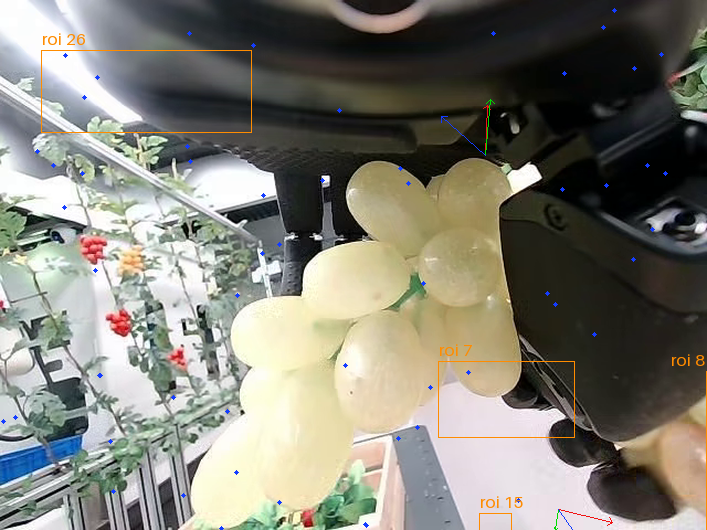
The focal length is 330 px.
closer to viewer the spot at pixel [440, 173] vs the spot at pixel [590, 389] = The spot at pixel [590, 389]
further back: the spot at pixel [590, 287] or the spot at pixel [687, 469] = The spot at pixel [687, 469]
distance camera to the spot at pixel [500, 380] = 9.2 centimetres
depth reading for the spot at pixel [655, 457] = 10.6 centimetres
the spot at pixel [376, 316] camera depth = 9.3 centimetres
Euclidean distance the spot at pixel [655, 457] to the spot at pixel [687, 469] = 0.8 centimetres
